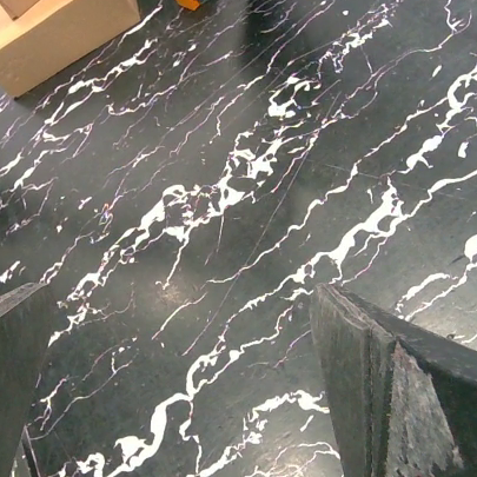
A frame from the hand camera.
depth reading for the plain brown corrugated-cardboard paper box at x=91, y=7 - 48 cm
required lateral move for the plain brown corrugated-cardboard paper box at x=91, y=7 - Left
